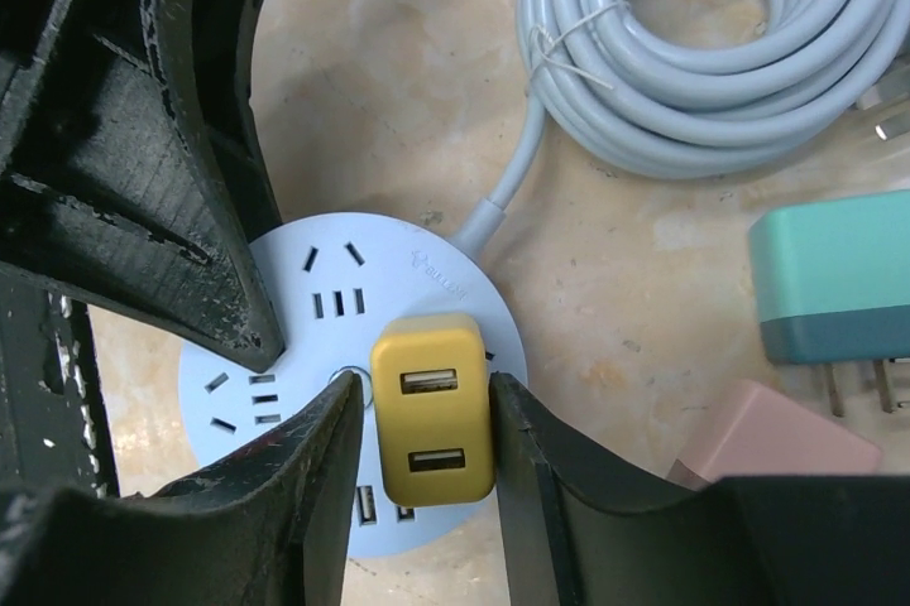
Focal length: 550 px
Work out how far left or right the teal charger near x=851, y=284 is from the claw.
Best guess: 11.4 centimetres right.
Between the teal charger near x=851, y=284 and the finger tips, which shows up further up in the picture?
The teal charger near x=851, y=284 is further up in the picture.
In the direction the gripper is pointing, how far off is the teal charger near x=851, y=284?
1.8 centimetres forward.
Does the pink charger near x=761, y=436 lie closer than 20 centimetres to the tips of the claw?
Yes
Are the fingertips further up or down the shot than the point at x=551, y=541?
In the shot, the fingertips appear further up.
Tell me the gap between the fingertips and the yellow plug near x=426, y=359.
2.4 centimetres.
